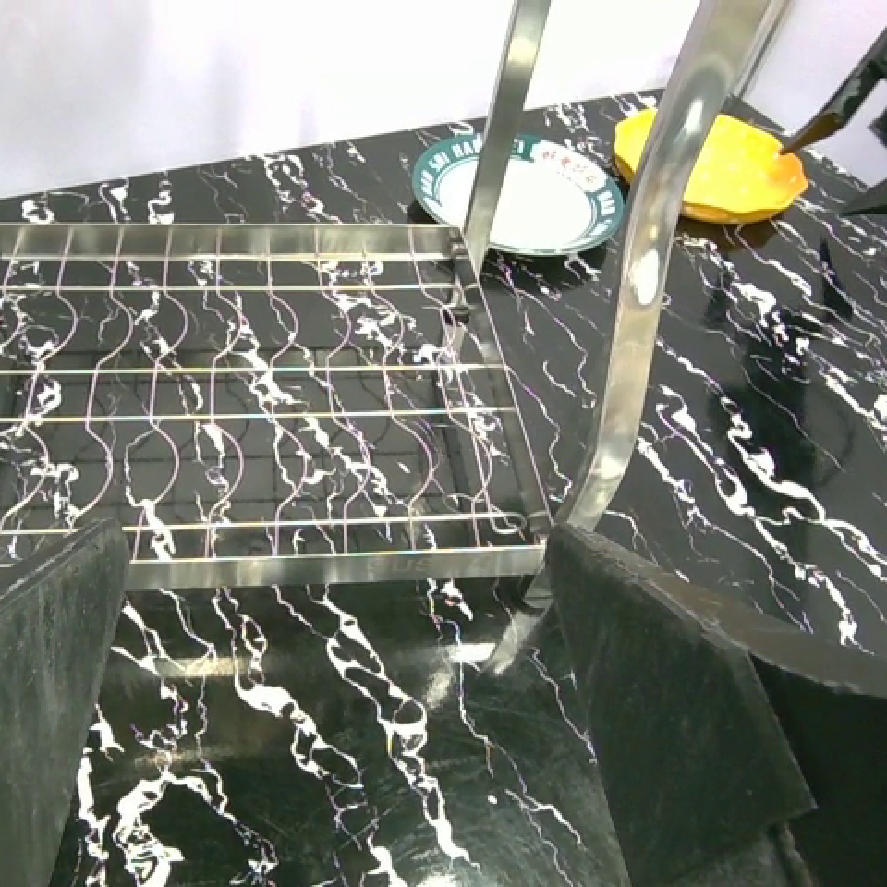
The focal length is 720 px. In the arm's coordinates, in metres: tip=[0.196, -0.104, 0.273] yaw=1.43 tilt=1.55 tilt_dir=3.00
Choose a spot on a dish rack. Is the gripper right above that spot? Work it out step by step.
Dish rack: pixel (281, 398)
Spot straight below the gripper: (315, 827)
Error right in the picture: about -0.035 m
Error up in the picture: about 0.286 m
Picture right, in the arm's axes = (cos(yaw), sin(yaw)) = (cos(1.43), sin(1.43)) = (0.140, 0.990)
Picture up, in the arm's axes = (-sin(yaw), cos(yaw)) = (-0.990, 0.140)
Move = error right * picture right + error up * picture up = -0.035 * (0.140, 0.990) + 0.286 * (-0.990, 0.140) = (-0.288, 0.005) m
New position = tip + move = (0.196, -0.104) + (-0.288, 0.005) = (-0.092, -0.099) m
Length of the move = sqrt((-0.288)^2 + 0.005^2) = 0.288 m
Lined up (within 0.02 m)? 0.288 >= 0.02, so no
